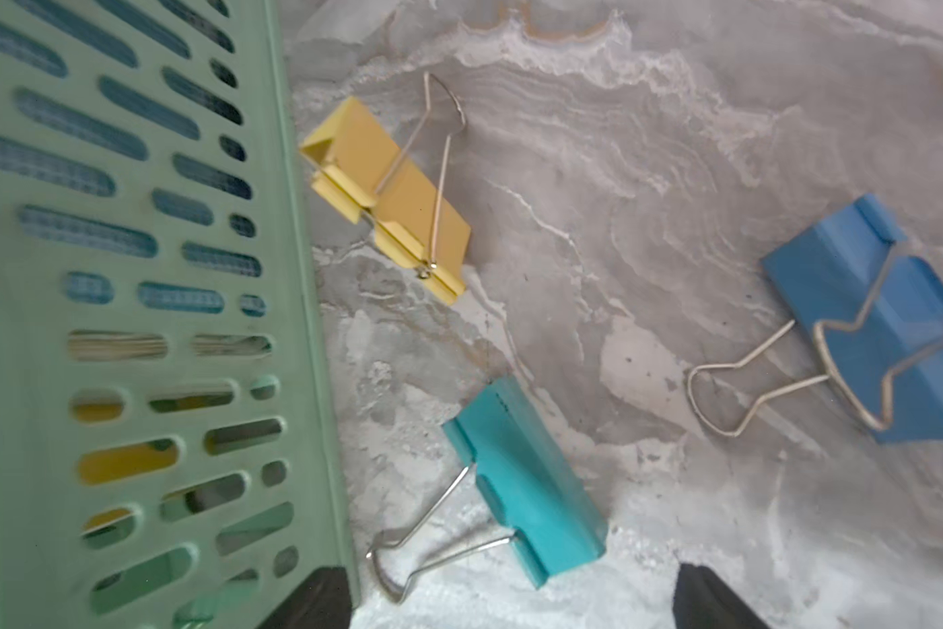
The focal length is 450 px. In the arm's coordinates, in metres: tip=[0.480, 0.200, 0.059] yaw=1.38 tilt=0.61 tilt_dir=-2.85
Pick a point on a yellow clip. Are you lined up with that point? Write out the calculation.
Yellow clip: at (368, 179)
Going straight down, the gripper lands at: (550, 542)
Gap right in the picture: about -0.037 m
Gap up in the picture: about 0.086 m
Picture right, in the arm's axes = (cos(yaw), sin(yaw)) = (cos(1.38), sin(1.38)) = (0.190, 0.982)
Picture up, in the arm's axes = (-sin(yaw), cos(yaw)) = (-0.982, 0.190)
Move = gap right * picture right + gap up * picture up = -0.037 * (0.190, 0.982) + 0.086 * (-0.982, 0.190) = (-0.091, -0.020) m
Target = tip + move = (0.480, 0.200) + (-0.091, -0.020) = (0.389, 0.180) m
Distance to move = sqrt((-0.091)^2 + (-0.020)^2) = 0.093 m
Lined up (within 0.02 m)? 0.093 >= 0.02, so no
